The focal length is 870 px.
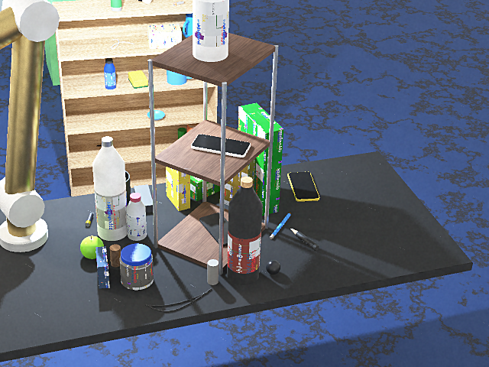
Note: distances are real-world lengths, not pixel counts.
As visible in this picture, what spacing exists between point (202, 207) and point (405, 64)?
2.691 meters

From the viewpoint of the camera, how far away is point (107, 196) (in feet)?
7.903

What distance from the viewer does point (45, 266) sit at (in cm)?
239.0

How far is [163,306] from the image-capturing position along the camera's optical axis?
7.438ft

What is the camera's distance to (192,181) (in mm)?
2649

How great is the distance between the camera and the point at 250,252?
2293mm

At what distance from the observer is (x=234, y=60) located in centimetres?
217.1

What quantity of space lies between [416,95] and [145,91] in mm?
1733

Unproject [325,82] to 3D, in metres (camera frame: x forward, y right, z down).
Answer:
(4.762, 0.444, -0.548)

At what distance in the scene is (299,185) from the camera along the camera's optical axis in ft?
9.014

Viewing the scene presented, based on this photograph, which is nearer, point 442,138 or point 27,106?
point 27,106

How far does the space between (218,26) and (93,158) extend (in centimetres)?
173.7

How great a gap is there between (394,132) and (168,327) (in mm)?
2382

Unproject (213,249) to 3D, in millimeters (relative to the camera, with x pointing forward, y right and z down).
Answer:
(2454, -87, 186)

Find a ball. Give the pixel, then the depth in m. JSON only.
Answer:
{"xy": [273, 267], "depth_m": 2.366}

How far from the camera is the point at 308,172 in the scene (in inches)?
110.71

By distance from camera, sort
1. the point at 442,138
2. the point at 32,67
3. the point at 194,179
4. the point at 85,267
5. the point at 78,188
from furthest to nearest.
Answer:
the point at 442,138 > the point at 78,188 > the point at 194,179 > the point at 85,267 > the point at 32,67

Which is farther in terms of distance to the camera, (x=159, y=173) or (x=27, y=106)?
(x=159, y=173)
